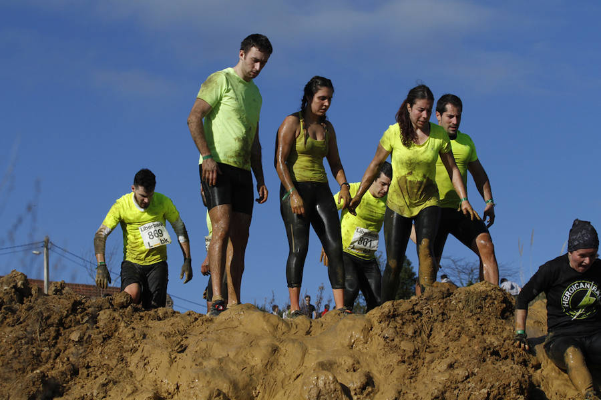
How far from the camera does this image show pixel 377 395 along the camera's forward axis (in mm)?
10375

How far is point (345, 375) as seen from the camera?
10461 mm

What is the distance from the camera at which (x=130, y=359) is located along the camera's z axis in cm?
1125

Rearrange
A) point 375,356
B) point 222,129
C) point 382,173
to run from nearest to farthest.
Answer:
point 375,356 < point 222,129 < point 382,173

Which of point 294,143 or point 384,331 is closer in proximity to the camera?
point 384,331

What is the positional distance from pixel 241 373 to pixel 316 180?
145 inches

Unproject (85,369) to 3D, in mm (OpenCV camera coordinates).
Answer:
(-1666, 1314, 11219)

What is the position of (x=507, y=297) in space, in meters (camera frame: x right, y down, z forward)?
(1.73, 0.82, 12.13)

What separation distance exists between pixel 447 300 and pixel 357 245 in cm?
520

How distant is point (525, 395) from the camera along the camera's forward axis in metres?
10.7

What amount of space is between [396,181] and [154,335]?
11.9ft

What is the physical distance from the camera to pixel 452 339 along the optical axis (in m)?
11.2

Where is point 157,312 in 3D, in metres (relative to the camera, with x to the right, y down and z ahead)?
(-1.26, 0.99, 12.76)

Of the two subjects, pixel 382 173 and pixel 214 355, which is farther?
pixel 382 173

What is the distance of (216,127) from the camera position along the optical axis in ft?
44.2

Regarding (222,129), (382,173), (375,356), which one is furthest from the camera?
(382,173)

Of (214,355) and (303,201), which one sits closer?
(214,355)

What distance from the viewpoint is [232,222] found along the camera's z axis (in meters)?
13.5

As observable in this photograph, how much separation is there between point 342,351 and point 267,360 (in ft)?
1.87

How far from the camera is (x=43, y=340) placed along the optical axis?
11.6 m

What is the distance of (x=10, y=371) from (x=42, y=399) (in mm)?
571

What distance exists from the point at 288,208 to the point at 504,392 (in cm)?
380

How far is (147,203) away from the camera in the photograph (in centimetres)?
1616
